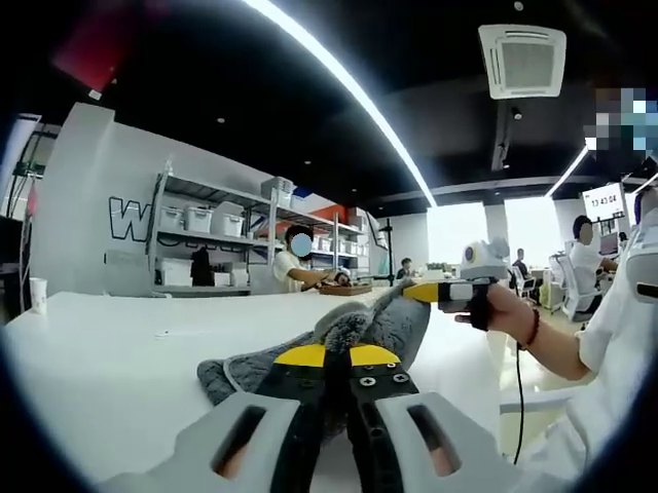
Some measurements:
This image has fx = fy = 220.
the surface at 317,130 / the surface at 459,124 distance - 220 cm
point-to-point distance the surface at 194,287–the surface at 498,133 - 468 cm
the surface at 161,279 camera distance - 174 cm
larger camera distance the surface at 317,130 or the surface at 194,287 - The surface at 317,130
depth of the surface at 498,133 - 235 cm
